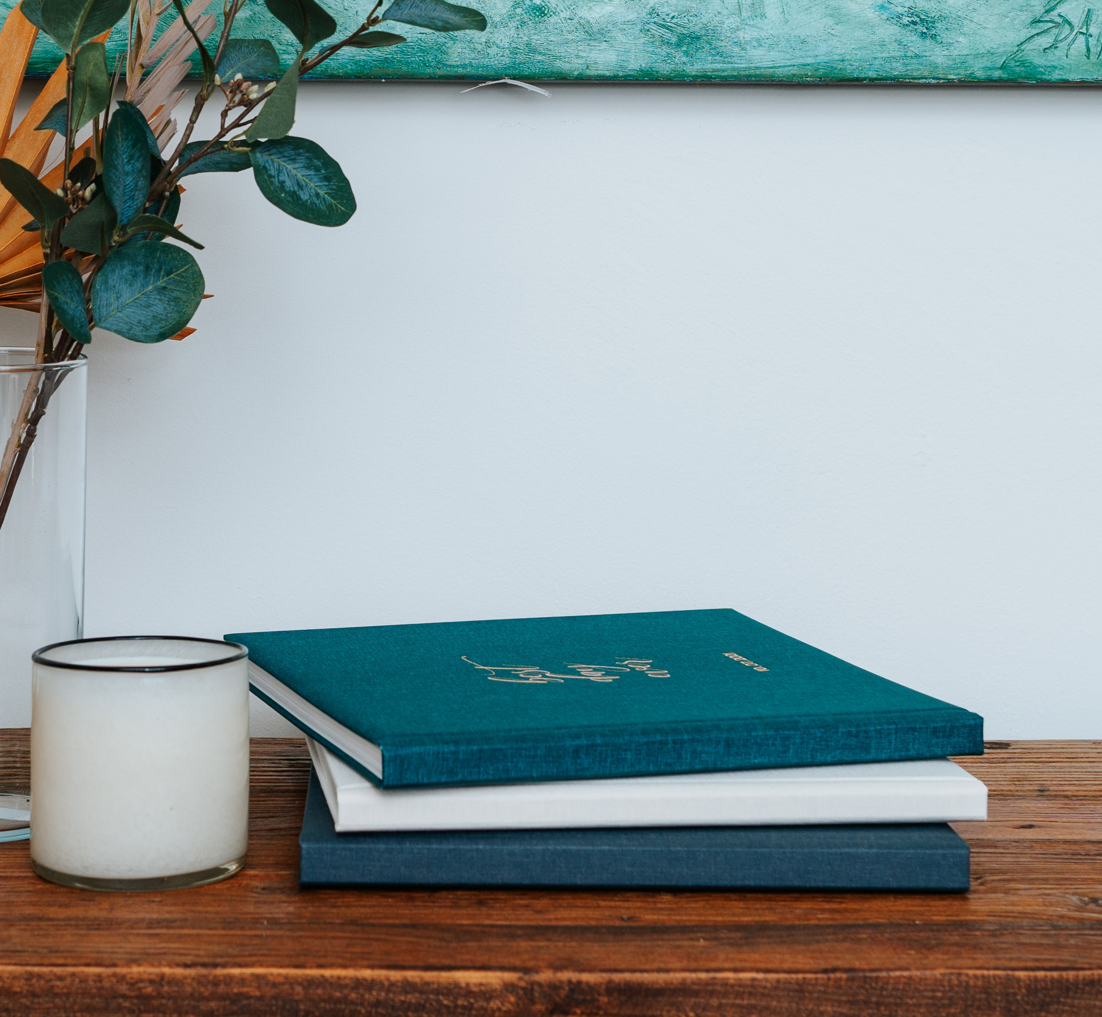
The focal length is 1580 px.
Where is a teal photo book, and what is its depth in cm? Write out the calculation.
Position in the image: (589, 697)
Edges: (253, 687), (981, 719)
Size in pixels = sqrt((981 - 253)^2 + (719 - 687)^2) = 729 px
Physical size ≈ 32.0 cm
Depth = focal length * physical size / size in pixels = 1580 * 32.0 / 729 = 69.4 cm
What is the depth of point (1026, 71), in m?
0.910
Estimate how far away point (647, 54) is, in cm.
89.9
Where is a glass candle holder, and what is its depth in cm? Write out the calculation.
Position in the image: (139, 761)
Edges: (128, 889), (150, 636)
Size in pixels = sqrt((150 - 128)^2 + (889 - 636)^2) = 254 px
Physical size ≈ 10.5 cm
Depth = focal length * physical size / size in pixels = 1580 * 10.5 / 254 = 65.3 cm
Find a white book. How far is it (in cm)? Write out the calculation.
Position in the image: (665, 799)
Edges: (329, 804), (984, 793)
Size in pixels = sqrt((984 - 329)^2 + (804 - 793)^2) = 655 px
Physical size ≈ 27.4 cm
Depth = focal length * physical size / size in pixels = 1580 * 27.4 / 655 = 66.1 cm
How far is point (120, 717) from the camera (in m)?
0.641
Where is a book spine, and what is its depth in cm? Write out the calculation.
Position in the image: (640, 870)
Edges: (304, 865), (965, 870)
Size in pixels = sqrt((965 - 304)^2 + (870 - 865)^2) = 661 px
Physical size ≈ 27.2 cm
Depth = focal length * physical size / size in pixels = 1580 * 27.2 / 661 = 65.0 cm
